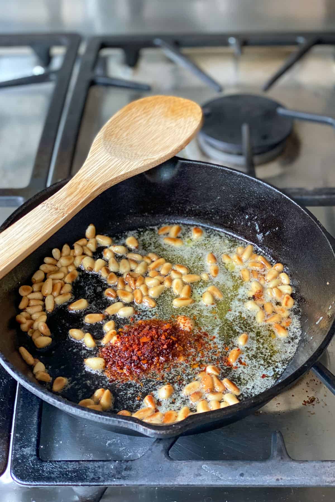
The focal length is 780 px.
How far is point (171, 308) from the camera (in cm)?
67.6
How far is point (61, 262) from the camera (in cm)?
69.7
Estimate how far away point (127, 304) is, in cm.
67.8
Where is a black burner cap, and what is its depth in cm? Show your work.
Location: (240, 114)
Edge pixels: (204, 121), (291, 125)
Size in pixels = √((291 − 204)² + (125 − 121)²) = 87 px
Real size ≈ 9.0 cm
Depth = focal length × real size ÷ size in pixels = 780 × 9.0 ÷ 87 = 80.7 cm
